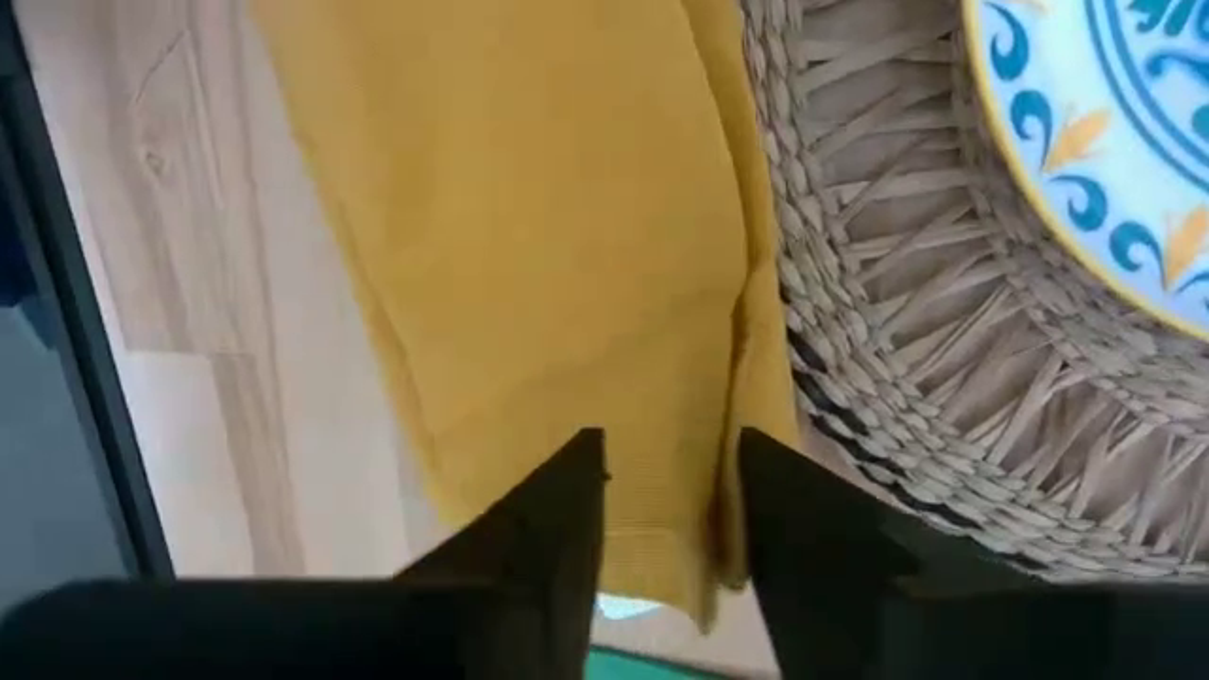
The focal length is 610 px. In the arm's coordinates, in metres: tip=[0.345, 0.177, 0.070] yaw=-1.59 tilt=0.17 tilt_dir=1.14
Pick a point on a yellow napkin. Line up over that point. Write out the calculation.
Yellow napkin: at (526, 131)
Spot straight below the gripper: (682, 361)
Error right in the image ≈ -0.040 m
Error up in the image ≈ 0.055 m
Image right, in the arm's axes = (cos(yaw), sin(yaw)) = (cos(-1.59), sin(-1.59)) = (-0.019, -1.000)
Image up, in the arm's axes = (-sin(yaw), cos(yaw)) = (1.000, -0.019)
Move = error right × image right + error up × image up = -0.040 × (-0.019, -1.000) + 0.055 × (1.000, -0.019) = (0.056, 0.039) m
Target = tip + move = (0.345, 0.177) + (0.056, 0.039) = (0.401, 0.216) m
Length of the move = √(0.056² + 0.039²) = 0.068 m
Lined up to begin with (within 0.02 m)? 0.068 ≥ 0.02, so no
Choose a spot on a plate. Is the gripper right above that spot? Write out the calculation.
Plate: at (1089, 65)
Spot straight below the gripper: (682, 361)
Error right in the image ≈ 0.086 m
Error up in the image ≈ 0.070 m
Image right, in the arm's axes = (cos(yaw), sin(yaw)) = (cos(-1.59), sin(-1.59)) = (-0.019, -1.000)
Image up, in the arm's axes = (-sin(yaw), cos(yaw)) = (1.000, -0.019)
Move = error right × image right + error up × image up = 0.086 × (-0.019, -1.000) + 0.070 × (1.000, -0.019) = (0.068, -0.087) m
Target = tip + move = (0.345, 0.177) + (0.068, -0.087) = (0.413, 0.090) m
Length of the move = √(0.068² + (-0.087)²) = 0.110 m
Lined up (within 0.02 m)? 0.110 ≥ 0.02, so no
